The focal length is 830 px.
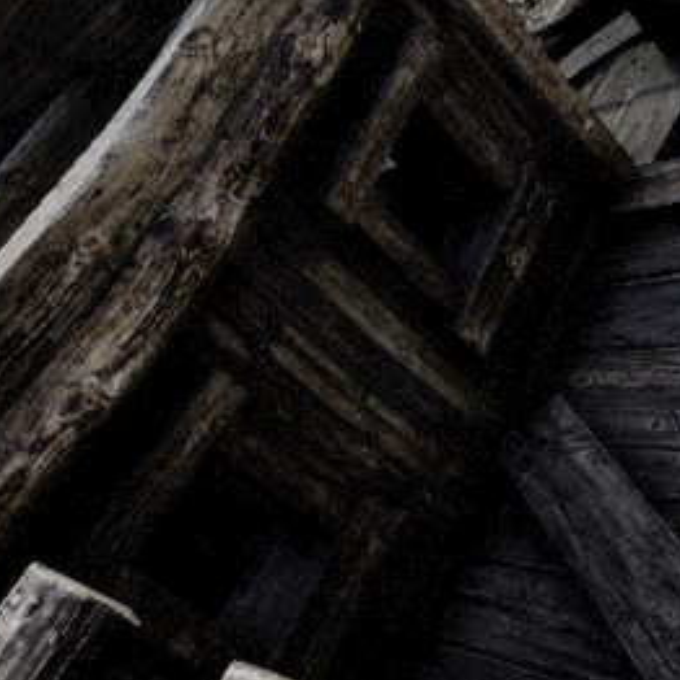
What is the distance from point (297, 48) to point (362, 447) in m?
2.11

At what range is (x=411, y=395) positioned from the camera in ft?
15.8

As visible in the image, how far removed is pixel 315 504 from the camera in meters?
4.26

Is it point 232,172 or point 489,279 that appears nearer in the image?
point 232,172

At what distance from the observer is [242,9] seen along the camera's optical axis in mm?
4358

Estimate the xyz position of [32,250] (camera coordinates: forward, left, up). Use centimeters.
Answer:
(346, 133, 38)

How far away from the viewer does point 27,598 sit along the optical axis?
179 centimetres

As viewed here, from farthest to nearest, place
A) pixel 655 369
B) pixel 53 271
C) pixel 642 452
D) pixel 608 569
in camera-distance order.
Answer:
1. pixel 655 369
2. pixel 642 452
3. pixel 608 569
4. pixel 53 271

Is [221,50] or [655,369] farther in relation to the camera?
[655,369]

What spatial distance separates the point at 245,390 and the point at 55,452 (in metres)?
1.01

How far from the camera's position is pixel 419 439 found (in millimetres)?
4800

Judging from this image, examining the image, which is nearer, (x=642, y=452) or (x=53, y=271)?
(x=53, y=271)

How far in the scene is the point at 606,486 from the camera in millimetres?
4504

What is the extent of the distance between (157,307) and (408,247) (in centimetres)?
165

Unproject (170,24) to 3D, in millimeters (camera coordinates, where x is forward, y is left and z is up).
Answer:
(5752, 1181, 2095)

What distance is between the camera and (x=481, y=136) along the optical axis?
5.32 meters

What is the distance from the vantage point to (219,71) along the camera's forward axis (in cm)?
422

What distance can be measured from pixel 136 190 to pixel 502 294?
2.37 m

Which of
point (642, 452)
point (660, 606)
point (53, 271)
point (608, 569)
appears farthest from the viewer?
point (642, 452)

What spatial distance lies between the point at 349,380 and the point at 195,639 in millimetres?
1606

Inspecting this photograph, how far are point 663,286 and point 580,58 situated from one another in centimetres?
369

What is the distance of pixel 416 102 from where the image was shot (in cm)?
490

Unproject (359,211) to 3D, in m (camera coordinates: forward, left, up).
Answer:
(4.53, -0.07, 0.65)
